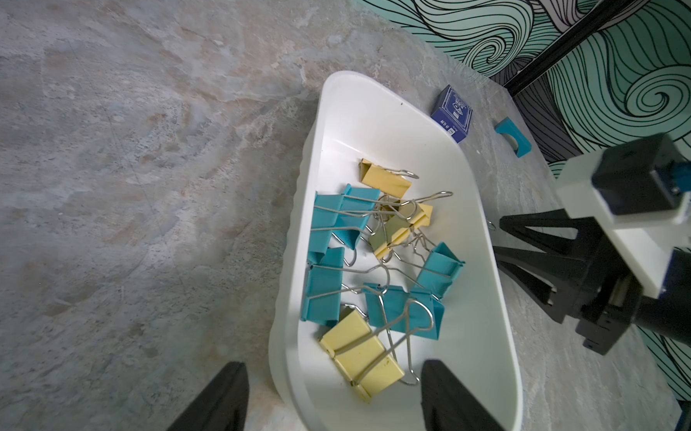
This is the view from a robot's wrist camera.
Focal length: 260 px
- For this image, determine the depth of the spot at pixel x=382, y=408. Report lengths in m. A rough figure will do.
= 0.17
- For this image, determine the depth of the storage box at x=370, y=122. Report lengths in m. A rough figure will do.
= 0.27
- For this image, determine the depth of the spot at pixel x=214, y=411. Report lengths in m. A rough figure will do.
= 0.07
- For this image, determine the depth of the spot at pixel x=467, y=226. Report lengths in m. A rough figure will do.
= 0.25
